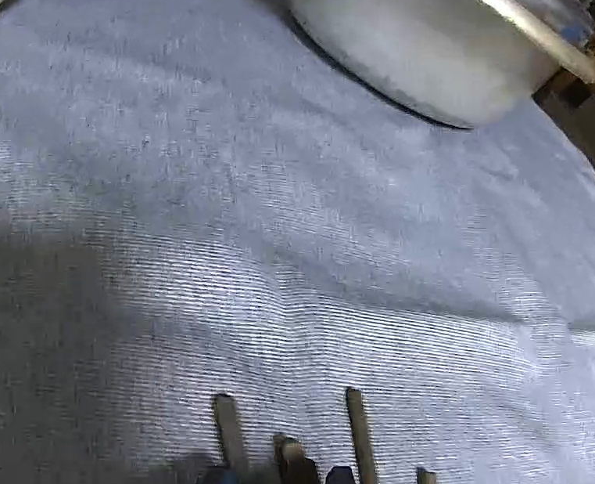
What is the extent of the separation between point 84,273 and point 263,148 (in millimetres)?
97

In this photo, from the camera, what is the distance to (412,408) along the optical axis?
0.531ft

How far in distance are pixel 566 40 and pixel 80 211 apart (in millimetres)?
273

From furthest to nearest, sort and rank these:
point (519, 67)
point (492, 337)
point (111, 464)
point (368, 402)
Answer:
point (519, 67) → point (492, 337) → point (368, 402) → point (111, 464)

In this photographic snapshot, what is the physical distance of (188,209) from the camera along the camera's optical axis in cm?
16.7

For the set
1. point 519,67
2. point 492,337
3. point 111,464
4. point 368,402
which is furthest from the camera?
point 519,67

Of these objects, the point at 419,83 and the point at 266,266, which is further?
the point at 419,83

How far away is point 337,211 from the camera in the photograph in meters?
0.201

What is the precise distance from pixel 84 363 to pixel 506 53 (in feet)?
0.828

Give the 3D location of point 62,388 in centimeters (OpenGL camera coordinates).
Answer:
(-6.3, -3.7, -11.3)

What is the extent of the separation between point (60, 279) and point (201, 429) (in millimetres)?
62

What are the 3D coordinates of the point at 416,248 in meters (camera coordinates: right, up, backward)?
(0.053, -0.002, -0.212)

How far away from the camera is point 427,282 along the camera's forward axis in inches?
7.97

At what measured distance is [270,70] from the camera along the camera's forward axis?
244 millimetres

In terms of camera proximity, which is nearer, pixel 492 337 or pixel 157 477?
pixel 157 477

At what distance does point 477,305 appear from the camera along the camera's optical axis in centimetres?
21.1

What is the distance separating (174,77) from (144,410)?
0.151m

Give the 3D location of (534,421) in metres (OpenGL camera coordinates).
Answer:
(0.110, -0.076, -0.190)

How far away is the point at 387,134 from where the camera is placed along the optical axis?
0.257 m

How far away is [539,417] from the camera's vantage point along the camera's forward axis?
19.3 centimetres

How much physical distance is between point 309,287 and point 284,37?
6.89 inches

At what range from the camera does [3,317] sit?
0.117 m

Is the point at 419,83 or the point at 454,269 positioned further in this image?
the point at 419,83
